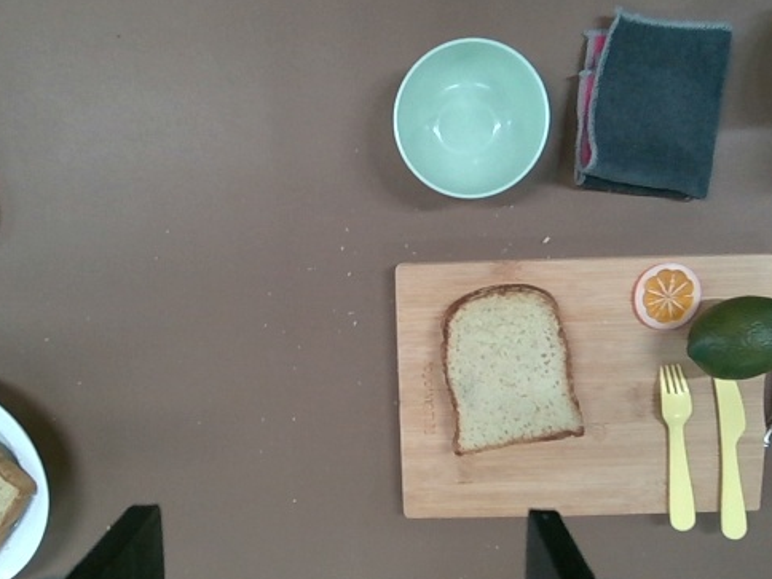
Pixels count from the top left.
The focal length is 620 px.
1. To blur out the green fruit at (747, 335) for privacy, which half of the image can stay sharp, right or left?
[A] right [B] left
B
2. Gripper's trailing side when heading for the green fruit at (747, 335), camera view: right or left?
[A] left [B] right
A
